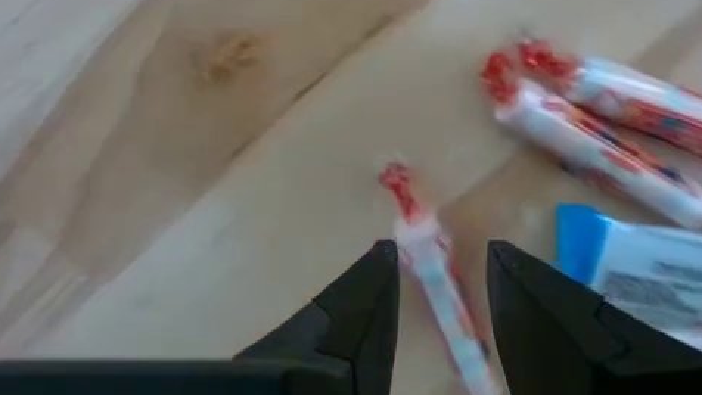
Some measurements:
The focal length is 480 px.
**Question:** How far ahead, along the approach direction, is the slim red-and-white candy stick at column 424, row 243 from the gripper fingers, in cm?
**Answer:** 1.4 cm.

